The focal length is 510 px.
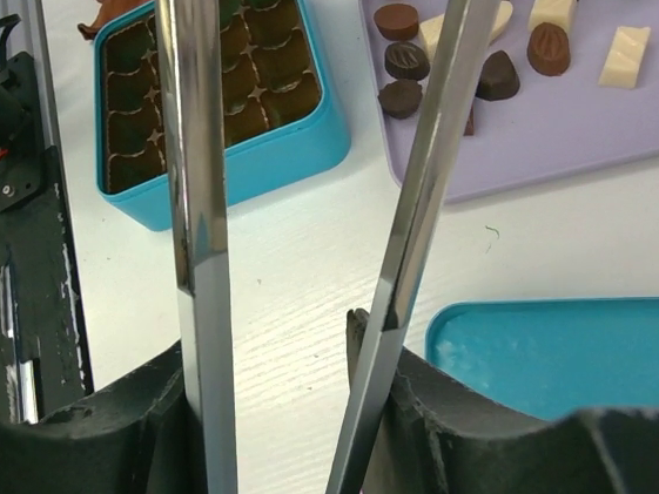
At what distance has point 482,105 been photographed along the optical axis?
0.36 m

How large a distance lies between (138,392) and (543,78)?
34.6 centimetres

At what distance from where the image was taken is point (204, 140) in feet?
0.23

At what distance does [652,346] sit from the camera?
0.904 feet

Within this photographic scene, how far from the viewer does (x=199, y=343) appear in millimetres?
77

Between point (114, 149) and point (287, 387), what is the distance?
225 mm

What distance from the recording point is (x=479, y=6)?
0.224 feet

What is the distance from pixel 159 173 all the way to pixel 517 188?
0.821 feet

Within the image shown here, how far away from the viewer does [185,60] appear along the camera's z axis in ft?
0.21

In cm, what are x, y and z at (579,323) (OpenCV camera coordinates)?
(13.8, 4.2, 29.0)

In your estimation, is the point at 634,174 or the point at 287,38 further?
the point at 287,38

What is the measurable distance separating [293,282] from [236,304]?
0.04m

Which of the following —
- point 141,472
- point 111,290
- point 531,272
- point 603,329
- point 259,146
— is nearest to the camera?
point 141,472

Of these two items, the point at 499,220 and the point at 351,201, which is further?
the point at 351,201

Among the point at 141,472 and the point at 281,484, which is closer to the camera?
the point at 141,472

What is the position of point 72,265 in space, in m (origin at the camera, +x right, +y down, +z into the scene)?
(-0.221, 0.016, 0.420)

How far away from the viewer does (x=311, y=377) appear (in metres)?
0.32

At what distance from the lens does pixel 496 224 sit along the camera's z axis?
325mm

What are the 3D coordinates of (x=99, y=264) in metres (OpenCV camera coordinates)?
(-0.193, 0.015, 0.410)

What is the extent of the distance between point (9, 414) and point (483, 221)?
0.38m

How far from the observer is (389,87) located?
36.3cm

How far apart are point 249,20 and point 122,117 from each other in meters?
0.13

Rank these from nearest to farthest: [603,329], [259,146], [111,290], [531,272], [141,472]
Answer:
[141,472] < [603,329] < [531,272] < [259,146] < [111,290]
